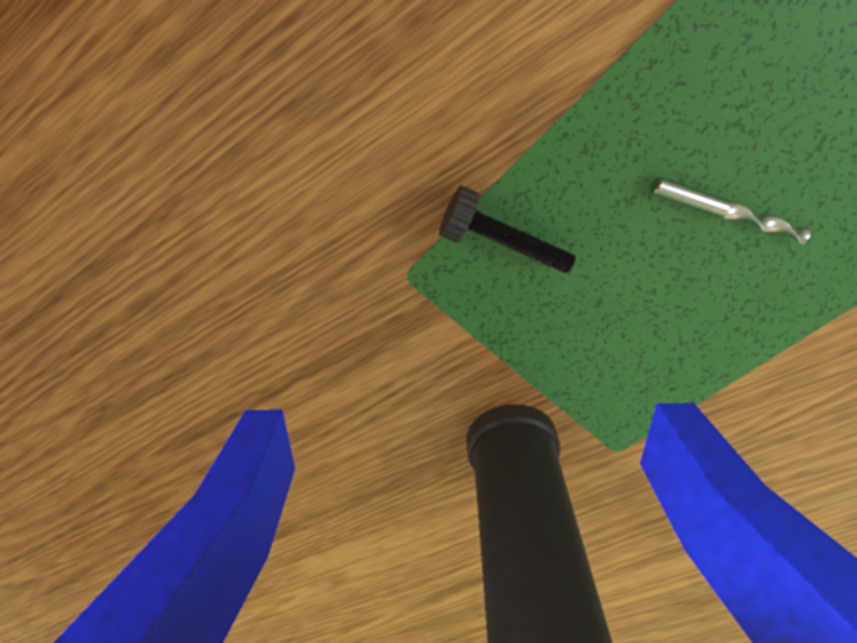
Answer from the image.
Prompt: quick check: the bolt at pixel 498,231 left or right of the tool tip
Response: Right

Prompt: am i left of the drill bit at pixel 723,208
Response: Yes

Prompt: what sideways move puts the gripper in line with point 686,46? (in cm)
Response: Right: 15.4 cm

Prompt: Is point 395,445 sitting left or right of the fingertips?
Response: Left

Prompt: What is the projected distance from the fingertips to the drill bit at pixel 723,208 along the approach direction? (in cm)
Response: 23.9 cm

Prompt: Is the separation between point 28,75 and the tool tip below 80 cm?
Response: Yes

